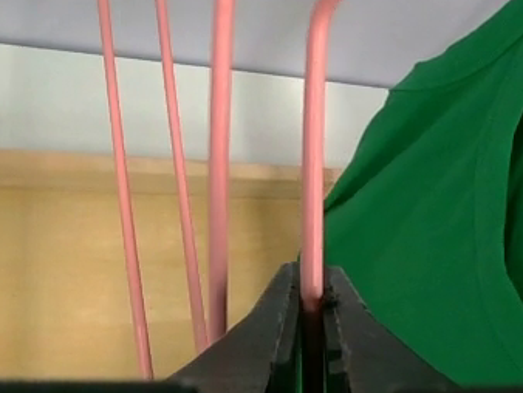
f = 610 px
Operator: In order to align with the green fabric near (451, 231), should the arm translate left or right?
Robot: right
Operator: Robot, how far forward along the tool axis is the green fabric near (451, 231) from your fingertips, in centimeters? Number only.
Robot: 14
